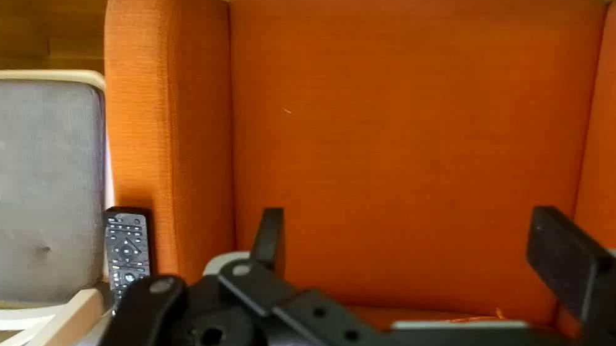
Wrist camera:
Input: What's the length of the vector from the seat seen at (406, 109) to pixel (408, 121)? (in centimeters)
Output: 2.0 centimetres
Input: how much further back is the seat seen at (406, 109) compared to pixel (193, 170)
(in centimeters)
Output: 11.2 centimetres
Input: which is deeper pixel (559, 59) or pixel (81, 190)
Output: pixel (81, 190)
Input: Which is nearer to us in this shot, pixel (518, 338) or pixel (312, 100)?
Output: pixel (518, 338)
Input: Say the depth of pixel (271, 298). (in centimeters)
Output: 10.2 centimetres
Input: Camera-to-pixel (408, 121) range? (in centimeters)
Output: 71.3 centimetres
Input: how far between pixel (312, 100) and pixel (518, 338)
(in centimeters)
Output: 64.8 centimetres
